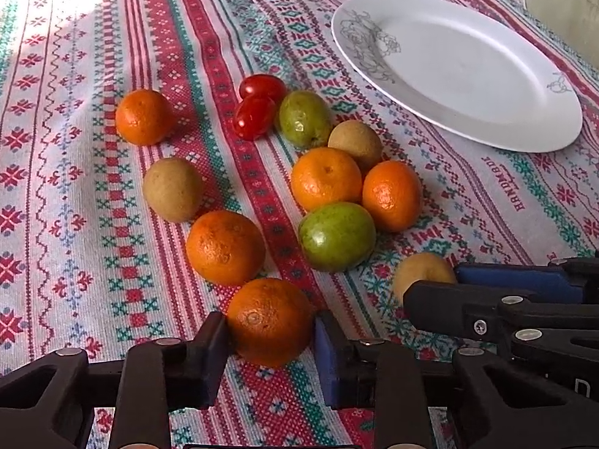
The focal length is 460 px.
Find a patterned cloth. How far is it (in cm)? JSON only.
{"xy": [19, 241], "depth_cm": 18.6}
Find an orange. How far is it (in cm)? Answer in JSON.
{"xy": [271, 318], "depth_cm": 13.8}
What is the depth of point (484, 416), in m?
0.068
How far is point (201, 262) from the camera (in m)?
0.173
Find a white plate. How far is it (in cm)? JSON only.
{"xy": [444, 61], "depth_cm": 31.6}
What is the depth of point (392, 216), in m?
0.199
